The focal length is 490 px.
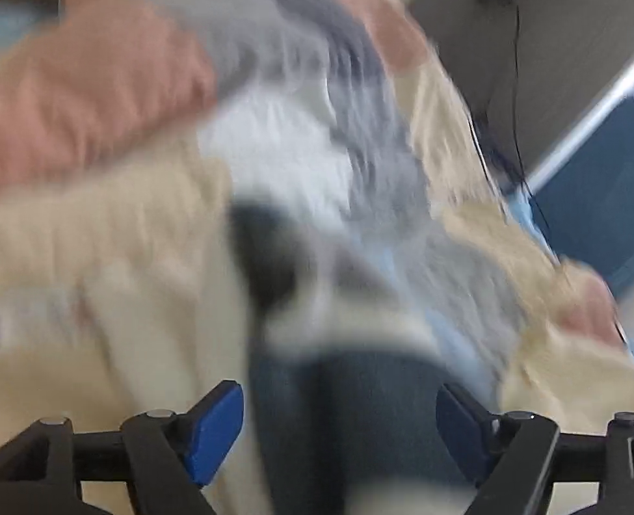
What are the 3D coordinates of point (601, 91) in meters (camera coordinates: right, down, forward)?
(0.774, -0.469, 1.129)

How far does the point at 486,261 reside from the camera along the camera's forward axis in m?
0.548

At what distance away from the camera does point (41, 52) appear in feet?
0.919

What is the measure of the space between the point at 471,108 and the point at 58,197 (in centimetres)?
128.3

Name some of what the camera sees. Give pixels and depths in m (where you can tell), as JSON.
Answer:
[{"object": "large patchwork garment", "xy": [95, 90], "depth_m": 0.280}, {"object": "dangling black cable", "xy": [514, 108]}, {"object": "blue bin", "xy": [621, 194], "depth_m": 1.165}]

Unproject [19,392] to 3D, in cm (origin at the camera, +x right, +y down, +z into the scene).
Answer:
(-12.5, 5.5, 17.2)

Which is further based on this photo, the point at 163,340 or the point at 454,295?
the point at 454,295

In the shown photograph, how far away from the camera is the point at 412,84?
2.013 feet

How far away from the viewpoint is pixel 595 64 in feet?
3.665

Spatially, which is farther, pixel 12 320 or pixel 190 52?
pixel 190 52

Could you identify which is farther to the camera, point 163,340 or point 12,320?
point 163,340

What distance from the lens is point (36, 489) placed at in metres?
0.064

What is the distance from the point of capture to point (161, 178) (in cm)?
30.3

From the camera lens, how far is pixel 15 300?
193 mm

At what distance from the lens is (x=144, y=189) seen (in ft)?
0.944

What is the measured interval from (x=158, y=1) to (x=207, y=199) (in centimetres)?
17.8

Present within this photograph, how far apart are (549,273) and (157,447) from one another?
595mm

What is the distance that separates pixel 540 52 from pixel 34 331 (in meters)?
1.396
